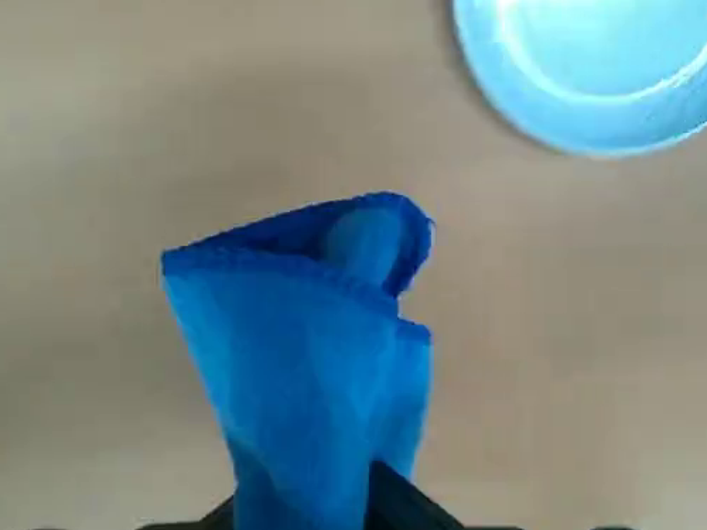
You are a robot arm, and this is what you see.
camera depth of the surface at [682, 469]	17.3 in
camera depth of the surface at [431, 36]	13.1 in
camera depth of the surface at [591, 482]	17.6 in
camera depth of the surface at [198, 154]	14.4 in
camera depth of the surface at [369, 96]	13.6 in
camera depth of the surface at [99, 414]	17.5 in
